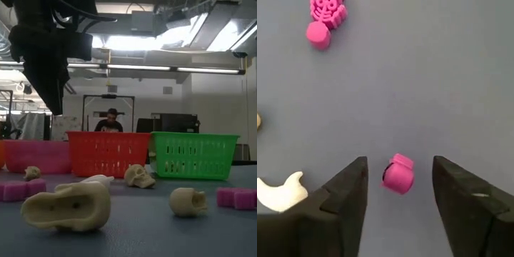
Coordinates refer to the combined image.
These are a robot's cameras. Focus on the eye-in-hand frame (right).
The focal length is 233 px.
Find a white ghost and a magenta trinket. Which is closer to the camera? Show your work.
White ghost: at (282, 192), depth ≈ 12.4 cm
Magenta trinket: at (397, 173), depth ≈ 9.6 cm
Compare the depths: 9.6 < 12.4
Closer: magenta trinket
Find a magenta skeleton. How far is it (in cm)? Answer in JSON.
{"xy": [325, 13], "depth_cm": 12.1}
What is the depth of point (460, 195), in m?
0.080
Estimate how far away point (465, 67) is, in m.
0.129
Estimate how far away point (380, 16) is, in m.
0.130
